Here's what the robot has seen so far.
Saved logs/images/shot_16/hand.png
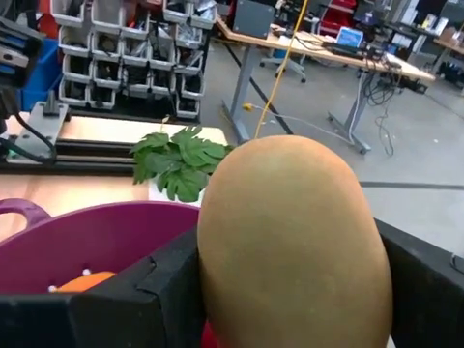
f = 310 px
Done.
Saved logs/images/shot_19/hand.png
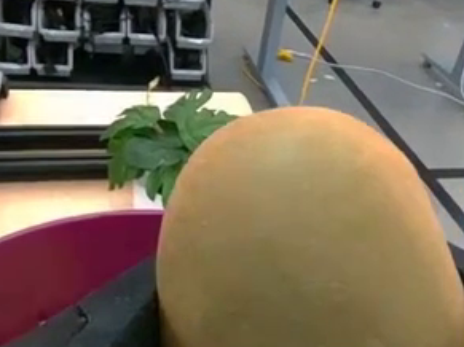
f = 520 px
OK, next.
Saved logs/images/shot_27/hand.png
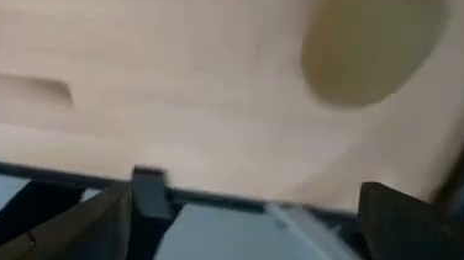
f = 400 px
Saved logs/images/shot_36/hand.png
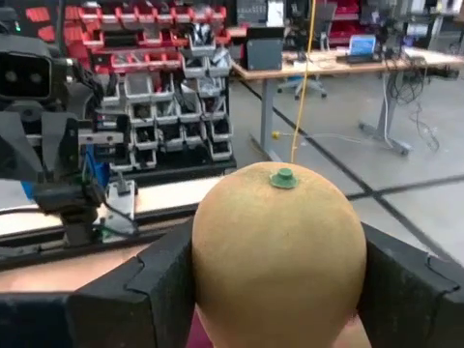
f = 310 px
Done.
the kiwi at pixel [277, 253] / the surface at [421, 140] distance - 3398 mm
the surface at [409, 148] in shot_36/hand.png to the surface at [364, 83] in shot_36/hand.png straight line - 2303 mm
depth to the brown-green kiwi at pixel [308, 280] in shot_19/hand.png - 73 mm
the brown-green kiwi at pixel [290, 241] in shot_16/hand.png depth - 72 mm
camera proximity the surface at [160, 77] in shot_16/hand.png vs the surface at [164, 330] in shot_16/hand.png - the surface at [164, 330] in shot_16/hand.png
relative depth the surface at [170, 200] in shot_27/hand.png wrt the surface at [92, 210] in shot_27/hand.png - 267 mm
